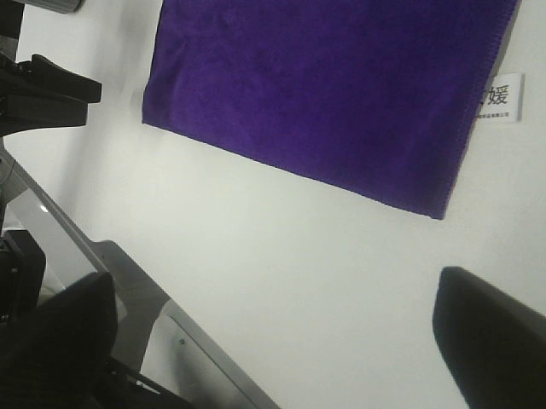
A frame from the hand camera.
Question: Report the horizontal and vertical correction that brings the gripper in line with the towel at (333, 85).
1. right 0.041 m and up 0.038 m
2. left 0.041 m and down 0.038 m
3. right 0.041 m and down 0.038 m
4. left 0.041 m and up 0.038 m
Answer: 1

